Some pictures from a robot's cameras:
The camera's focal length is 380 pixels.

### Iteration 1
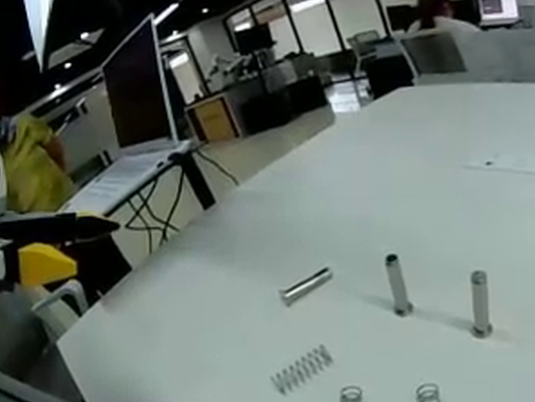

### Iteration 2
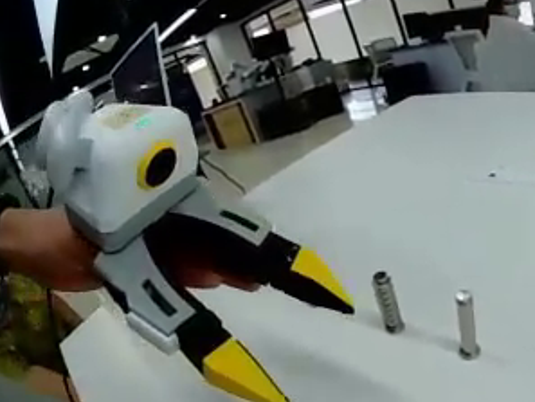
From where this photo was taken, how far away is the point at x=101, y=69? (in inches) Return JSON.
{"value_in": 222.4}

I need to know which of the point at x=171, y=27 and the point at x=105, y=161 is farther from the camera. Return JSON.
{"value": "point at x=171, y=27"}

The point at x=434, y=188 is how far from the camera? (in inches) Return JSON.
{"value_in": 20.3}

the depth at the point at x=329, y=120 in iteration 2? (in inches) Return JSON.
{"value_in": 201.1}

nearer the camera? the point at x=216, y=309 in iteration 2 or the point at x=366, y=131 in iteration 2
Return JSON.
{"value": "point at x=216, y=309 in iteration 2"}

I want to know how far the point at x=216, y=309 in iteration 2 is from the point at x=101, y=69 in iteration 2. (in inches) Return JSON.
{"value_in": 248.9}

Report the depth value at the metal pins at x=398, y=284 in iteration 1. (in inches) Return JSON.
{"value_in": 11.6}

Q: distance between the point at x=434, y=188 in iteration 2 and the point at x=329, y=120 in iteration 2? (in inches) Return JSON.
{"value_in": 187.2}

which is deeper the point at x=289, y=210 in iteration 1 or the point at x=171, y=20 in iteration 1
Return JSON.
{"value": "point at x=171, y=20 in iteration 1"}

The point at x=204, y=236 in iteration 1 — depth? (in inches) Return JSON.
{"value_in": 25.7}

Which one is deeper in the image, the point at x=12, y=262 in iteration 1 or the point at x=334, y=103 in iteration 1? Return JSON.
{"value": "point at x=334, y=103 in iteration 1"}

